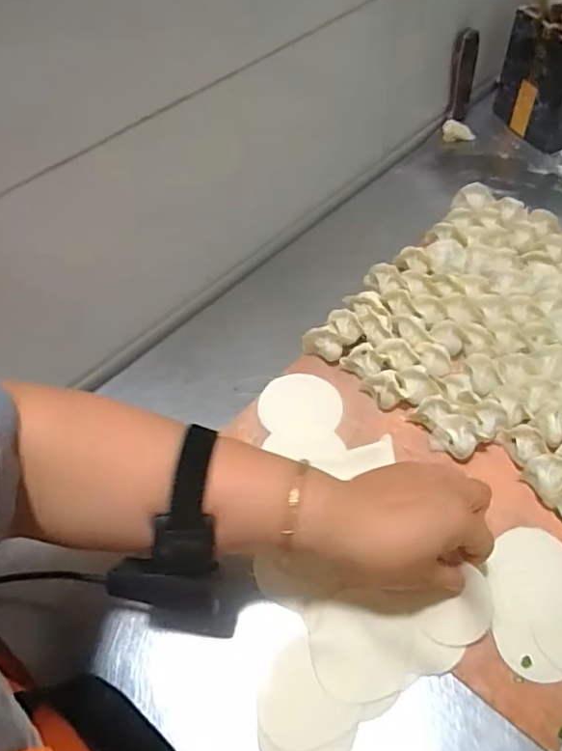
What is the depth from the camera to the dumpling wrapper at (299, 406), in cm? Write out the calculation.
Edges: (256, 407), (343, 406)
Physical size parallel to the image plane ≈ 8.1 cm
Size in the image = √((343 − 256)² + (407 − 406)²) = 87 px
Focal length ≈ 550 px
Depth = focal length × physical size ÷ size in the image = 550 × 8.1 ÷ 87 = 51.2 cm
